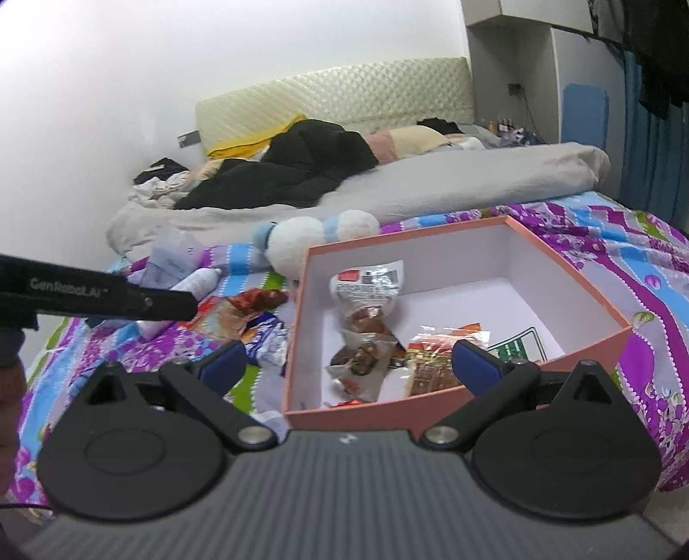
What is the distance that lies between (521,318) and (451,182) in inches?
18.69

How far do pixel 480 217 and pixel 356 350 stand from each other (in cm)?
43.8

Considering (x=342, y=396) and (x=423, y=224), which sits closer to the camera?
(x=342, y=396)

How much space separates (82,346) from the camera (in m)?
0.507

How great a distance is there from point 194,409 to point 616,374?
0.412 m

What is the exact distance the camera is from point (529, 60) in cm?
154.6

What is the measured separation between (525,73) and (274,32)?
1.711m

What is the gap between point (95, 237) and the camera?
132.0cm

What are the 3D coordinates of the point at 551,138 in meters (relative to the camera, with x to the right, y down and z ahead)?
(1.302, -0.834, 1.647)

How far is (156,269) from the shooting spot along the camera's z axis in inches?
22.25

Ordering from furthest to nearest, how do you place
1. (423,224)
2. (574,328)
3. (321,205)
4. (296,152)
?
(296,152), (321,205), (423,224), (574,328)

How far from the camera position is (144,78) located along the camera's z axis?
1648 mm

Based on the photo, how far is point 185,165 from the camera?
6.589ft

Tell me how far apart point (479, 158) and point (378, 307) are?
76.5cm

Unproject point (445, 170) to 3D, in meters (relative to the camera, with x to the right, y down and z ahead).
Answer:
(0.283, -0.285, 0.890)

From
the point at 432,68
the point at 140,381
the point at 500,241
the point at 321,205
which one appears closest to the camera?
the point at 140,381

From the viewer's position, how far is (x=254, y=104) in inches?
70.22

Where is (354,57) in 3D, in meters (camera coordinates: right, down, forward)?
(0.027, -1.355, 1.757)

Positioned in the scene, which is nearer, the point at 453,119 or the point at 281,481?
the point at 281,481

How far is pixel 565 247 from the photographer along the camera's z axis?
0.550 metres

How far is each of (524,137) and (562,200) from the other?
4.209ft

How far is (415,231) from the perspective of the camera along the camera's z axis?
19.34 inches

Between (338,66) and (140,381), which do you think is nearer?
(140,381)
